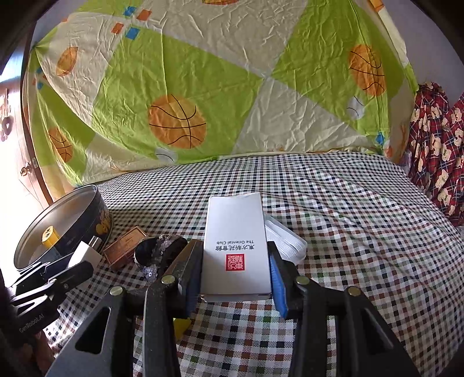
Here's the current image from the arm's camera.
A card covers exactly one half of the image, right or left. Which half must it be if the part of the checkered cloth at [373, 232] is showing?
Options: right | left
left

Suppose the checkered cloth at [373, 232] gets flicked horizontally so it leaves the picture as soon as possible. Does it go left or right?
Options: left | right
right

